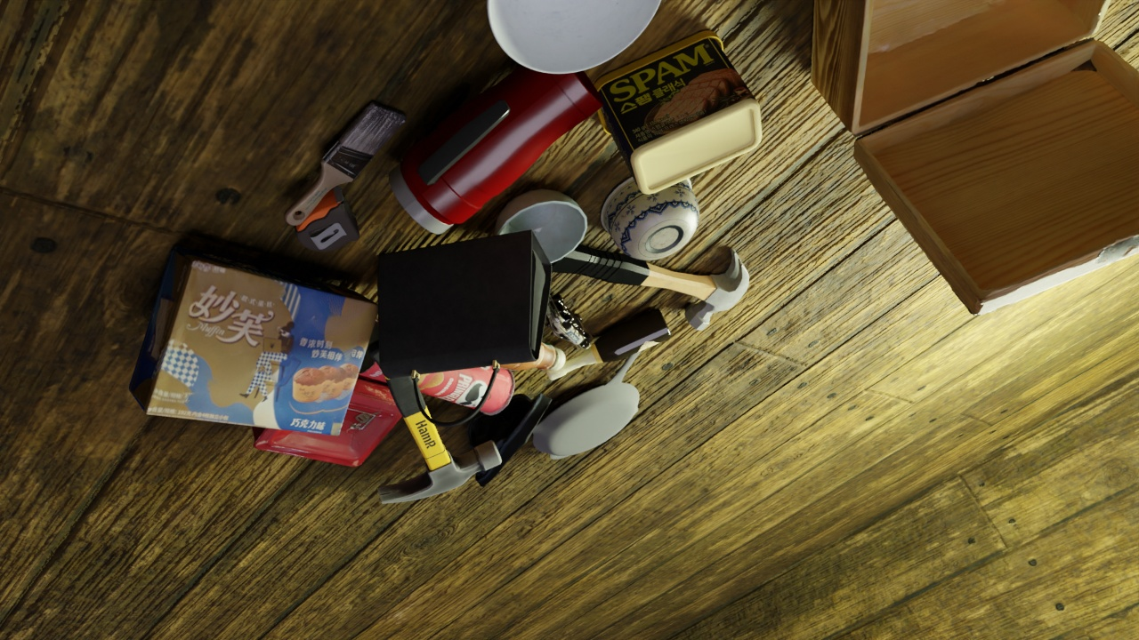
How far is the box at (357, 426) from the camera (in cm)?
101.9
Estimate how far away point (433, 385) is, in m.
1.008
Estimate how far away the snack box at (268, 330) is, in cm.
84.1
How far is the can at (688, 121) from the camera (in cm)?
78.9
